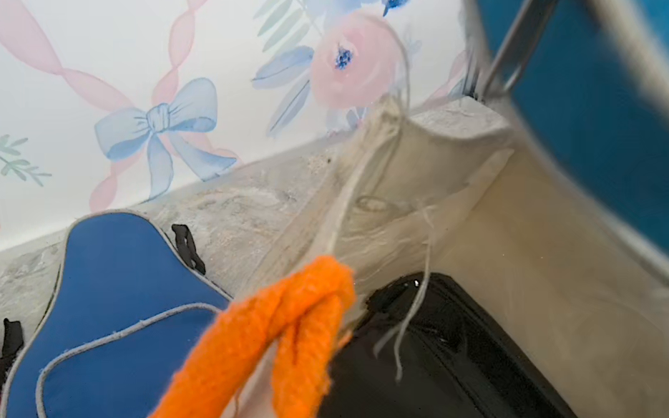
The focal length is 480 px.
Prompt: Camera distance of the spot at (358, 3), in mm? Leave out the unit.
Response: 620

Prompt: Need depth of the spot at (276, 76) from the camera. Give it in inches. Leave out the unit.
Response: 23.7

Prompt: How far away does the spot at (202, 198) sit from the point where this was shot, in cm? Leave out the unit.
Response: 54.9

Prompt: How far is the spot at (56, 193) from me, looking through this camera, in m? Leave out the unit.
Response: 0.498

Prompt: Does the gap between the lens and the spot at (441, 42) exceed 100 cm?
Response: No

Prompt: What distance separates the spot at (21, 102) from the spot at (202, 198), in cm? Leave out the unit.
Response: 19.7

